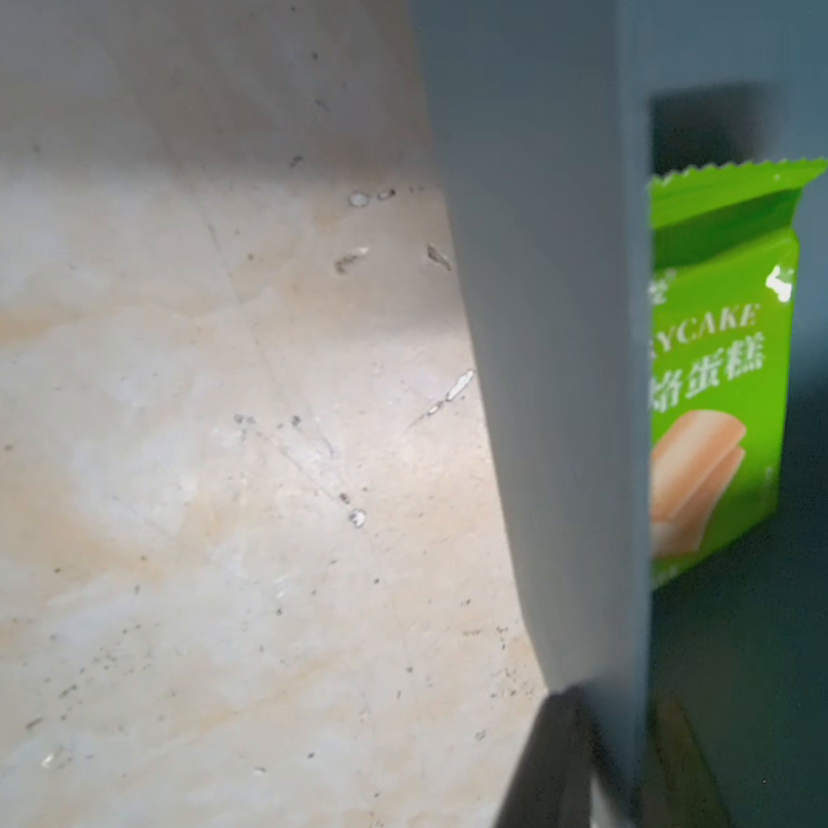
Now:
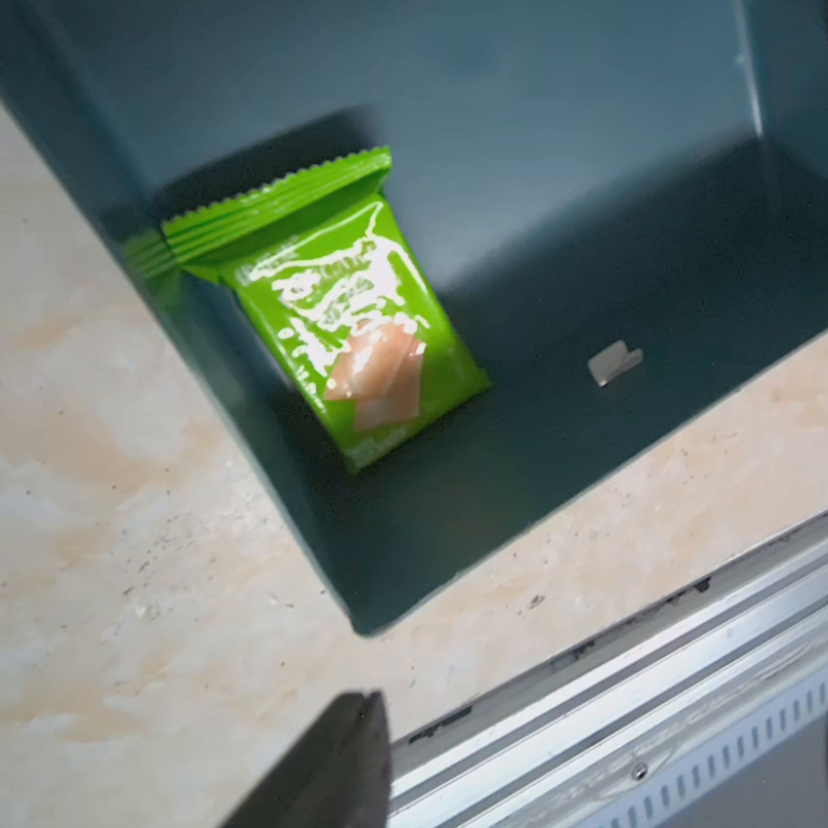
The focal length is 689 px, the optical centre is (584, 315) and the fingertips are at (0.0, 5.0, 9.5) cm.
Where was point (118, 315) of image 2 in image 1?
[136, 322]
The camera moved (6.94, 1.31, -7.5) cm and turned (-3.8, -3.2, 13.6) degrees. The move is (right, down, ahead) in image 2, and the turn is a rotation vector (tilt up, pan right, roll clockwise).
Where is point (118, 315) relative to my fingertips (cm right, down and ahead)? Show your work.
Match in image 1: (136, 322)
Lens distortion: small
Without the rotation = (136, 322) rotated by (3.8, 3.2, -13.6) degrees = (198, 374)
Shift in x = 198 - 118 = 80 px
Pixels from centre = 198 - 584 = -386 px
Depth = (focal length * move right - pixels from centre * move ahead) / shift = (689 * 6.94 - (-386) * (-7.5)) / 80 = (4781.66 - 2895) / 80 = 1886.66 / 80 = 23.6 cm
Right of the camera = (x - centre x) * depth / focal length = (118 - 584) * 23.6 / 689 = -16.0 cm
Down from the camera = (y - centre y) * depth / focal length = (315 - 315) * 23.6 / 689 = 0.0 cm
From the fingertips = (right, down, depth) - fingertips = (-16.0, 0.0, 23.6) - (0.0, 5.0, 9.5) = (-16.0, -5.0, 14.1) cm
Would the fingertips close on that exact spot? no
